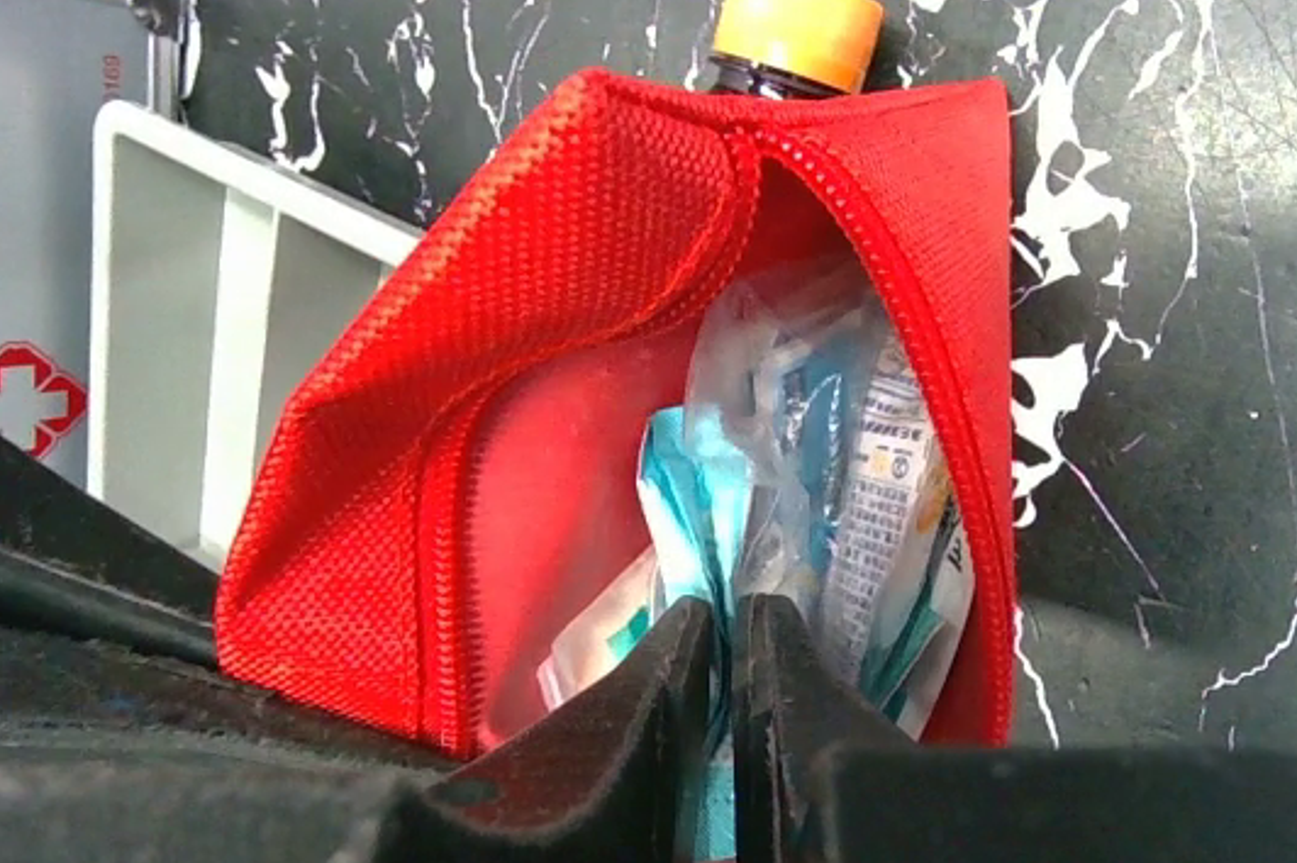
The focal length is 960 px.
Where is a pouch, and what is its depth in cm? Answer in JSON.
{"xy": [444, 500], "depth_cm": 12.2}
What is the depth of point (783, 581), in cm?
14.2
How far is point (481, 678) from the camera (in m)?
0.13
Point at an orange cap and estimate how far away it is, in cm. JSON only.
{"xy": [791, 20], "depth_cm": 16.4}
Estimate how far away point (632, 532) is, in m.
0.15
